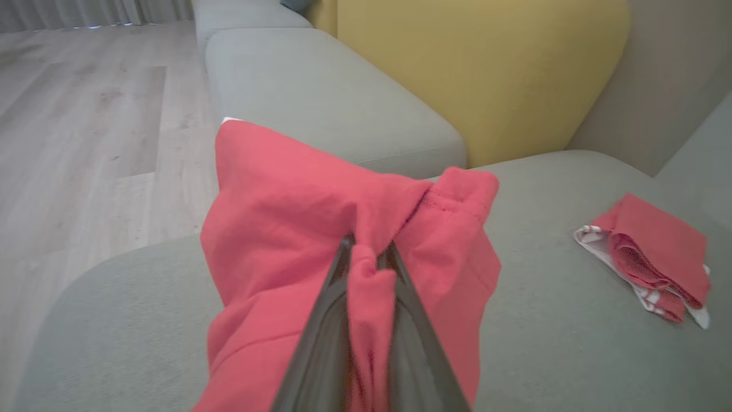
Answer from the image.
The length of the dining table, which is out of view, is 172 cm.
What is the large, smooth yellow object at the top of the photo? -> It is a backrest cushion of the upholstered seating.
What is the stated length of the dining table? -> 172 cm
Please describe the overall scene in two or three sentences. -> A dark gripper holds a piece of pinkish-red fabric above a grey upholstered seat. A folded red and white cloth rests on the seat to the right, and a yellow backrest stands behind. Pale wood-look flooring and part of a grey curtain are visible at the upper left.
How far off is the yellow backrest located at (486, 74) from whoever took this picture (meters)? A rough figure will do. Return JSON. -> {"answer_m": 0.66}
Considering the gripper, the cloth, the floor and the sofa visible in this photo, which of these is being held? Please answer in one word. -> Cloth
